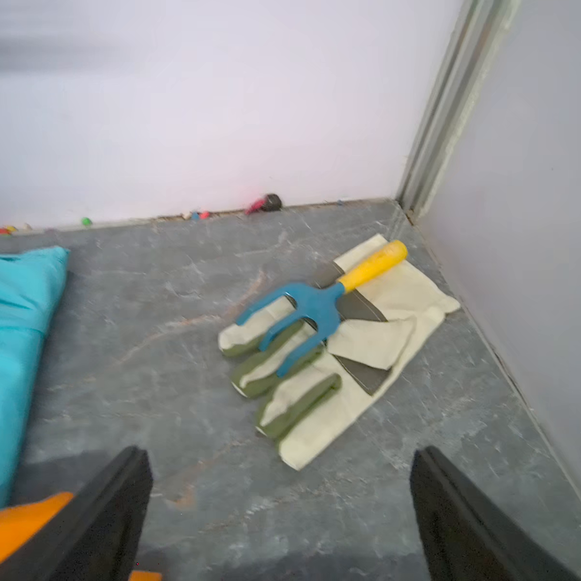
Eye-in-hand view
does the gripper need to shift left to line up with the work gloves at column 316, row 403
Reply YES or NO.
NO
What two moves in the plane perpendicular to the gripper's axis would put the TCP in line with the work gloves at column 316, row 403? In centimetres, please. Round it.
right 4 cm / down 12 cm
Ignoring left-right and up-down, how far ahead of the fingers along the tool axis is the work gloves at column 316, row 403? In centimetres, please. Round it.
15 cm
